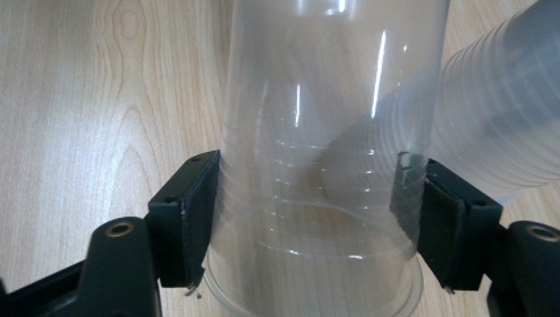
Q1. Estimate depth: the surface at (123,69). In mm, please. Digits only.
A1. 192

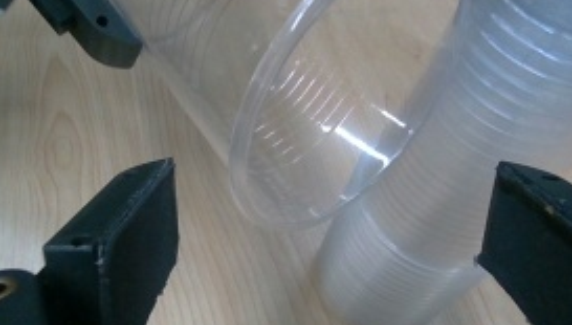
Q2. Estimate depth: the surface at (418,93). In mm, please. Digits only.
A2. 136

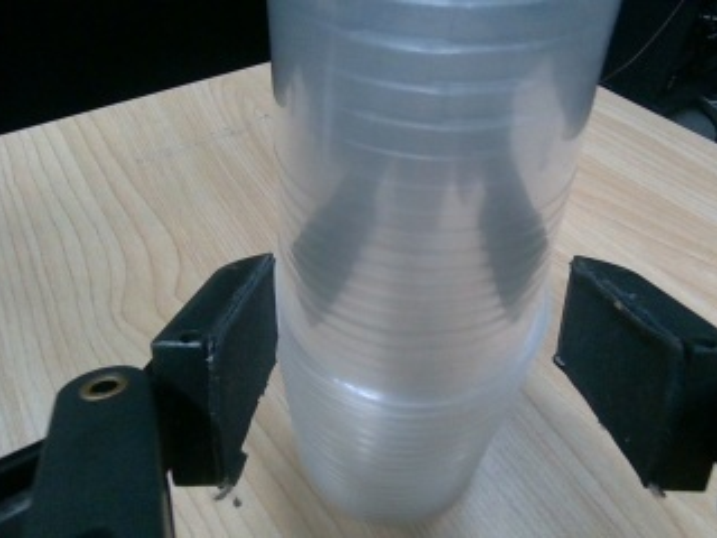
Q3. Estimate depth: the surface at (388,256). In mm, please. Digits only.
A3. 81

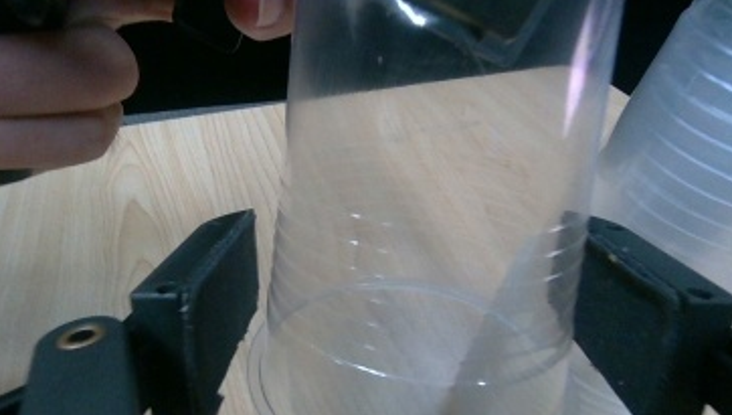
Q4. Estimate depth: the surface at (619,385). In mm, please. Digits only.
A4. 76

